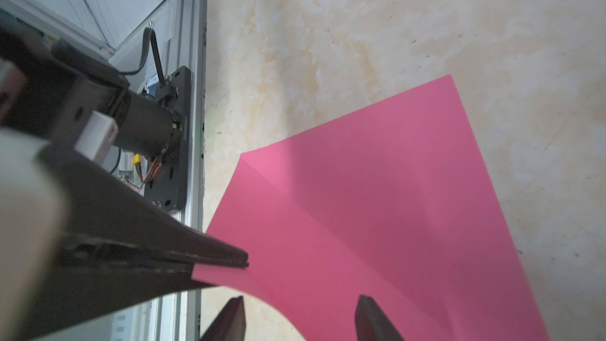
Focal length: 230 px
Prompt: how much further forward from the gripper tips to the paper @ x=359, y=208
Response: 0.077 m

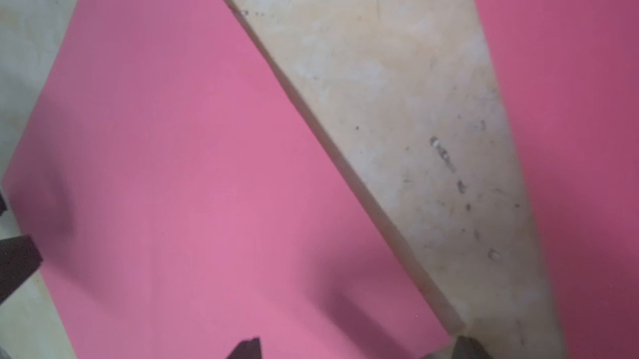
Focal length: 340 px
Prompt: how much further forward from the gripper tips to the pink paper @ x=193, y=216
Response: 0.045 m

